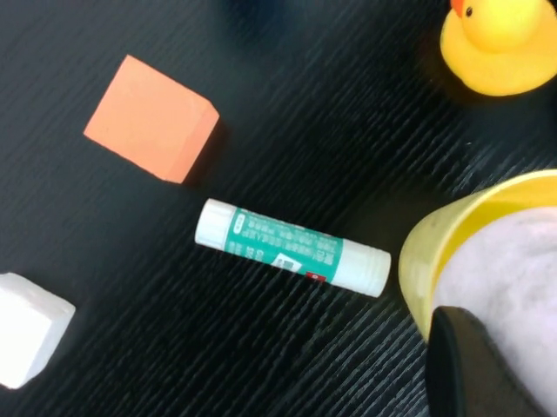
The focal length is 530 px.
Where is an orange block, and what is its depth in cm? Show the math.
Position in the image: (150, 118)
Edge pixels: (133, 163), (178, 83)
Size in the image = sqrt((178 - 133)**2 + (163 - 83)**2) = 92 px
True size ~ 3.7 cm
Distance from the camera = focal length * true size / size in the image = 530 * 3.7 / 92 = 21.3 cm
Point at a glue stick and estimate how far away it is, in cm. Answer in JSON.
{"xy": [291, 248], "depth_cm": 22.8}
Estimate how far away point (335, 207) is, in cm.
25.1
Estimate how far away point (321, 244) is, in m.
0.230
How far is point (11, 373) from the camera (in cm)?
22.4
